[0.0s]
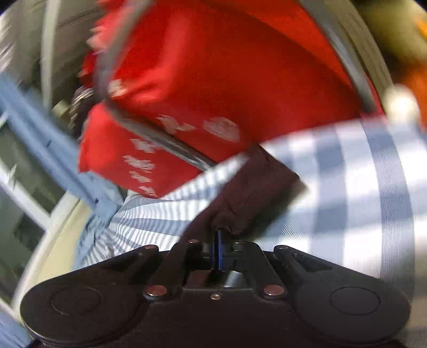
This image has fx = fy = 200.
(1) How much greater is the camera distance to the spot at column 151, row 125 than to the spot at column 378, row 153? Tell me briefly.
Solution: Approximately 4.5 inches.
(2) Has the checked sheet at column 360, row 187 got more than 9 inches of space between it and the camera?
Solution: no
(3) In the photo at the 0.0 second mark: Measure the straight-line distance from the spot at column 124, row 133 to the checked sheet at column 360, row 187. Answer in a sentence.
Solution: I'd say 10.4 inches.
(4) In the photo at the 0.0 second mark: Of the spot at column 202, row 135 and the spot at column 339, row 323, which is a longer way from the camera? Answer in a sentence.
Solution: That would be the spot at column 202, row 135.
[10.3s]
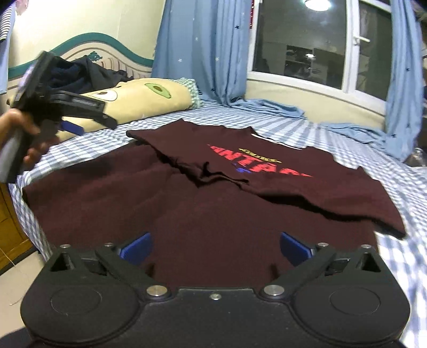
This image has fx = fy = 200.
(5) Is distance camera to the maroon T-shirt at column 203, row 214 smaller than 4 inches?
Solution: no
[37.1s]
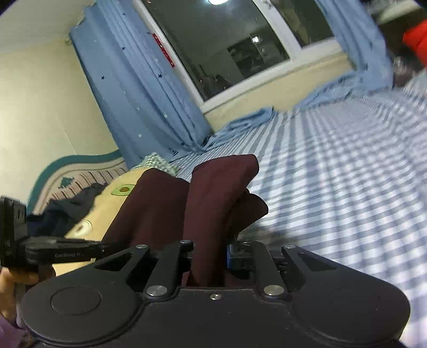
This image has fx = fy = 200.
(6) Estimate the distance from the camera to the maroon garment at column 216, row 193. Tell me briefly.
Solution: Close to 5.9 inches.
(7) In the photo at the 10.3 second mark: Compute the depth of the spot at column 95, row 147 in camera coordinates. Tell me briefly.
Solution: Close to 17.1 inches.
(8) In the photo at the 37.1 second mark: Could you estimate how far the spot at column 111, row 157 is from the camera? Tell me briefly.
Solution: Close to 64.7 inches.
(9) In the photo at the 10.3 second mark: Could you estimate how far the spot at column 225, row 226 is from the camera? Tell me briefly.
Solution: Maybe 7.6 inches.
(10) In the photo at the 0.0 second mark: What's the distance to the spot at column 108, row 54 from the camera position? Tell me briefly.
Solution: Roughly 5.7 inches.
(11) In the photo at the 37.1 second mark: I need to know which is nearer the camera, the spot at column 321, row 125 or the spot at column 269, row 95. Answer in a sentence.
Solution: The spot at column 321, row 125 is nearer.
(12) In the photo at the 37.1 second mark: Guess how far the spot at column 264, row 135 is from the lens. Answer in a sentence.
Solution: The camera is 35.7 inches from the spot at column 264, row 135.
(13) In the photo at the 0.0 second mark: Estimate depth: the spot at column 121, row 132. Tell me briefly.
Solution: Looks like 9.4 inches.
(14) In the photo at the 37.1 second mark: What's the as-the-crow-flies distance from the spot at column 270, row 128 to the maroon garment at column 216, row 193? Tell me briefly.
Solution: Just about 36.4 inches.
